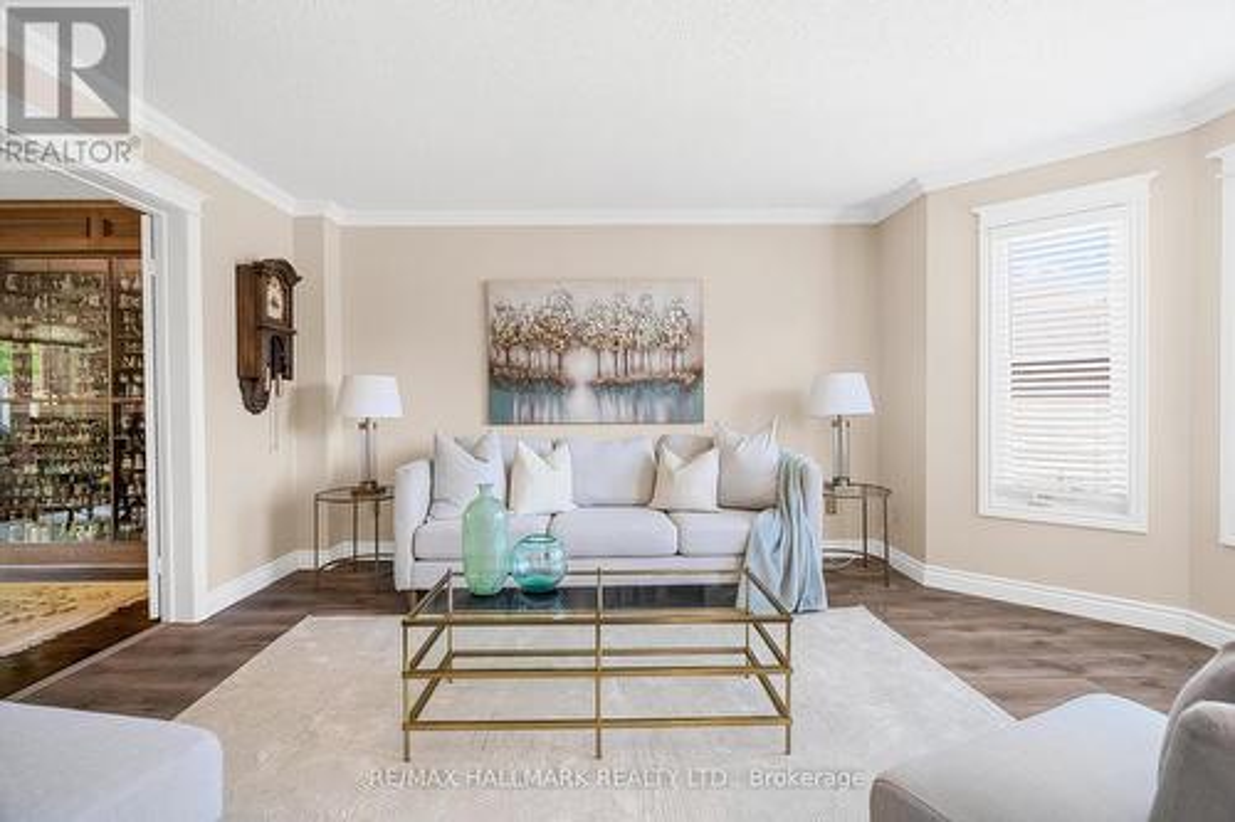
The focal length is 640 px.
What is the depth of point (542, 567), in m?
2.520
